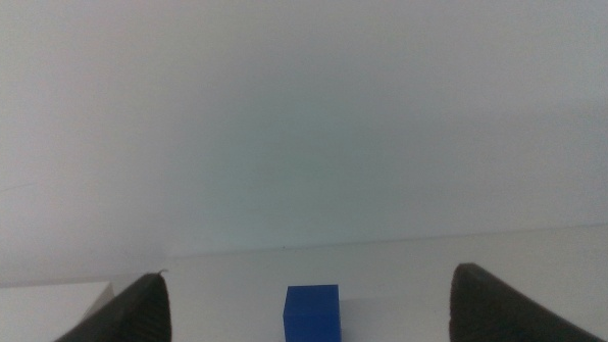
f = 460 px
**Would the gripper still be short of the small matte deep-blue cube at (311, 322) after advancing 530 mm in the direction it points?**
no

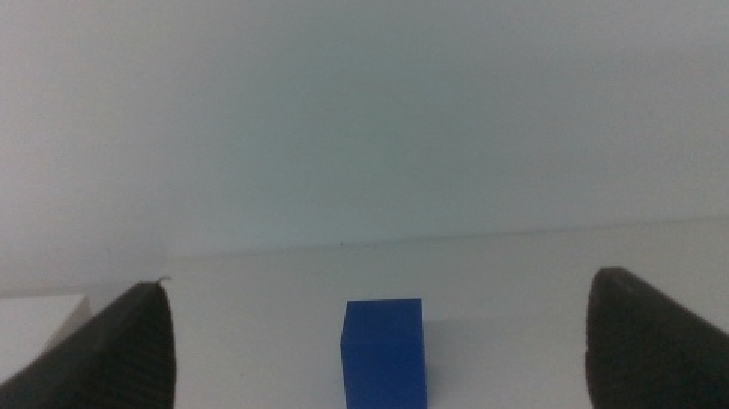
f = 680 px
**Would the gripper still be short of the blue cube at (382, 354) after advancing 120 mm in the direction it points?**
yes

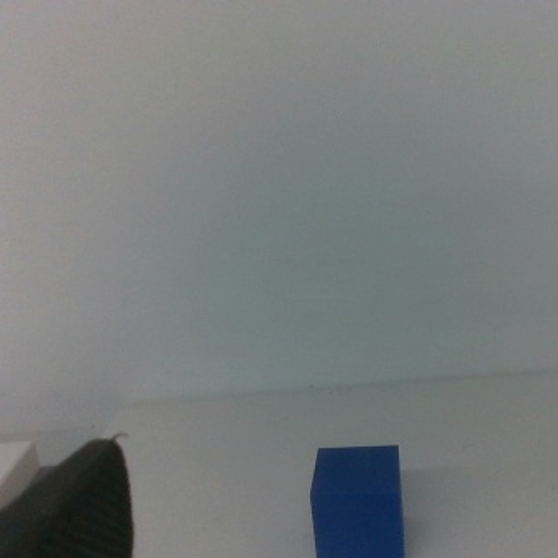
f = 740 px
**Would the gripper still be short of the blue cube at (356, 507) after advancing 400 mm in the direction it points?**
no

